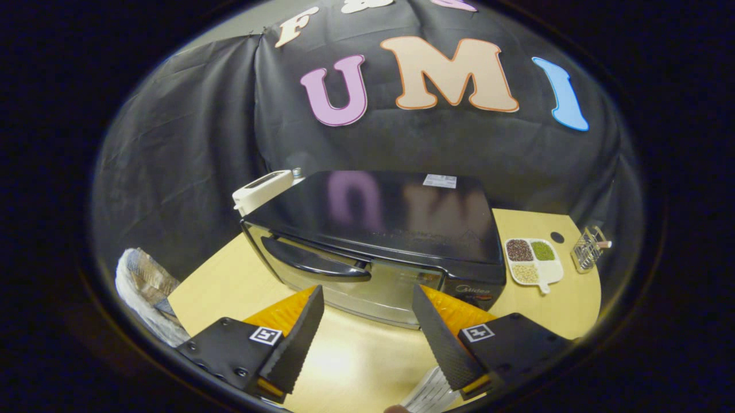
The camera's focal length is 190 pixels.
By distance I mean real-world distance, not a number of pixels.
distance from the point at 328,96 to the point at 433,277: 71.2cm
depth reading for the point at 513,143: 38.2cm
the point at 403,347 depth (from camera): 20.9cm
